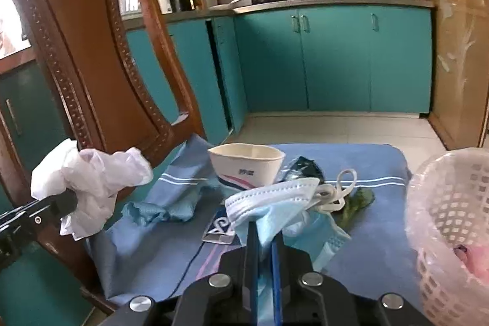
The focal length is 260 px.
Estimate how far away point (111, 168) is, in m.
0.172
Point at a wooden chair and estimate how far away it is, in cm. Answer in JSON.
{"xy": [72, 30], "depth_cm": 26.3}
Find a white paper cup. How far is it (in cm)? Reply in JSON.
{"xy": [246, 165], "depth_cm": 31.0}
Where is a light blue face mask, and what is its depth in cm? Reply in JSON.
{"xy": [281, 207], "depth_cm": 11.8}
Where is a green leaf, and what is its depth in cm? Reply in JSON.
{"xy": [358, 205], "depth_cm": 32.8}
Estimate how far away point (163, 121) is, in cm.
44.3
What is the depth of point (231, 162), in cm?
31.1
